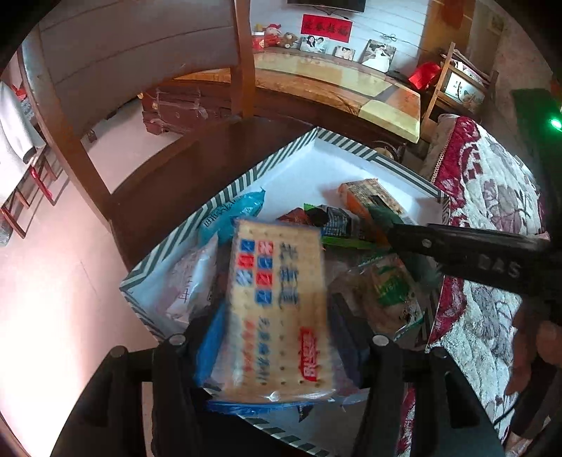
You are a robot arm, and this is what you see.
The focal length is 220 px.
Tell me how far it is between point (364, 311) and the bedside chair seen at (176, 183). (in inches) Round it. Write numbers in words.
ten inches
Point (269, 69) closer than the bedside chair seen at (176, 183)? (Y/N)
N
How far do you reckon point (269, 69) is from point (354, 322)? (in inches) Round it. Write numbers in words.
thirty-four inches
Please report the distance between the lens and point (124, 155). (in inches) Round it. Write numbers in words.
thirty-nine inches
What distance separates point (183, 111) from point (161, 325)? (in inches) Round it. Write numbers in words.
forty inches
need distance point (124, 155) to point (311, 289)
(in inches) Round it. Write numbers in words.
fifty-six inches
